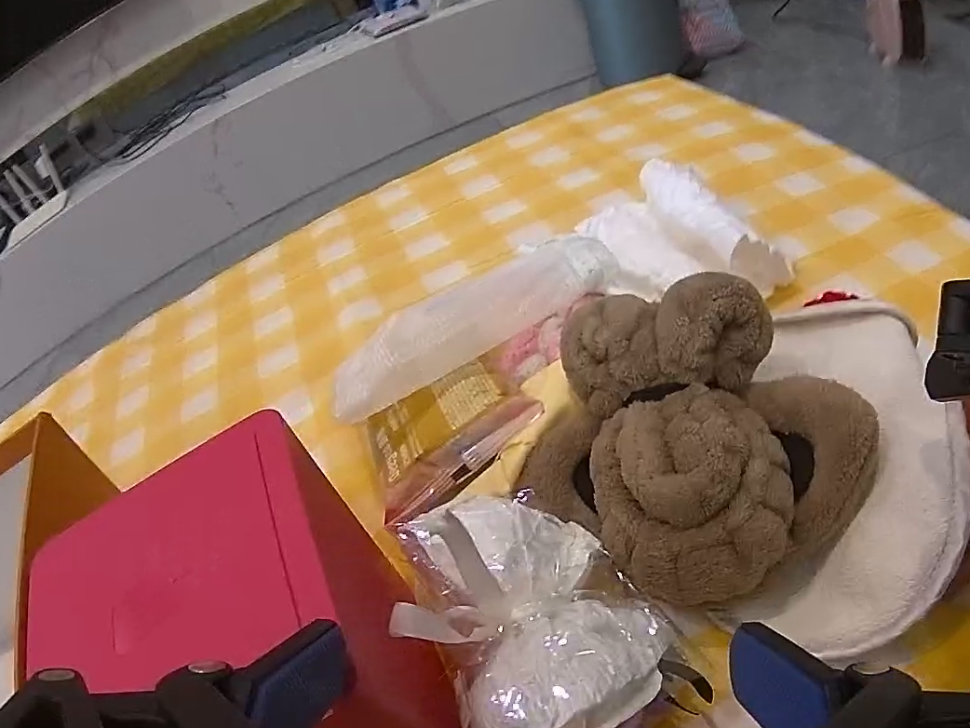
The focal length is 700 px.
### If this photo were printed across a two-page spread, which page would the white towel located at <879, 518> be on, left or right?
Right

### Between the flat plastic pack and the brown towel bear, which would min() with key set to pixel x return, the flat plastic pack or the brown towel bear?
The flat plastic pack

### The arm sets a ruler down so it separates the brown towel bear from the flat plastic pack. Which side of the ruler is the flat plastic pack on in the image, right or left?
Left

